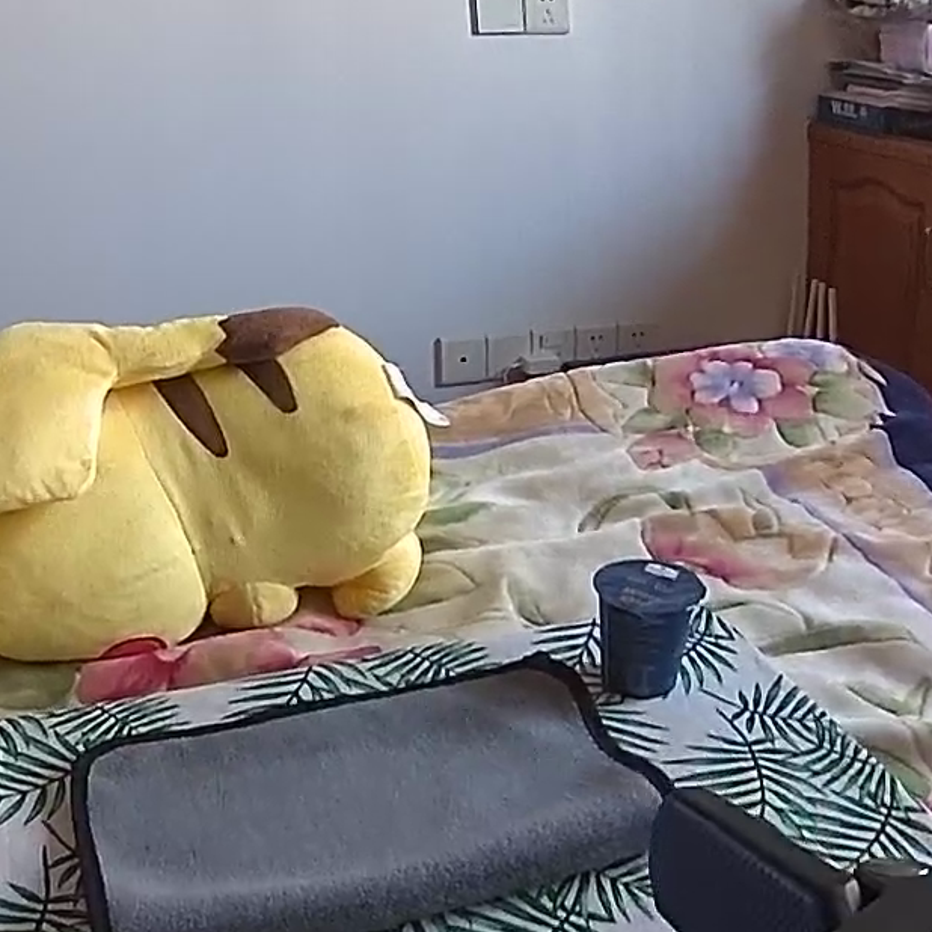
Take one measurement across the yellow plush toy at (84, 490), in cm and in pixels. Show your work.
Real size ≈ 22.6 cm
Endpoints: (45, 324), (121, 645)
Apparent size = √((121 − 45)² + (645 − 324)²) = 330 px
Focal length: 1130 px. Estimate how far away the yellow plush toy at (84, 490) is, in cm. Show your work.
Distance from the camera = focal length × real size / apparent size = 1130 × 22.6 / 330 = 77.4 cm
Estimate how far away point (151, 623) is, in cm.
76.3
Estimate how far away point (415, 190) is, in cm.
174.1
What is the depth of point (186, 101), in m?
1.614
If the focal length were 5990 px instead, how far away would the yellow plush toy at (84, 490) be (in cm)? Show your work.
Distance from the camera = focal length × real size / apparent size = 5990 × 22.6 / 330 = 410.2 cm
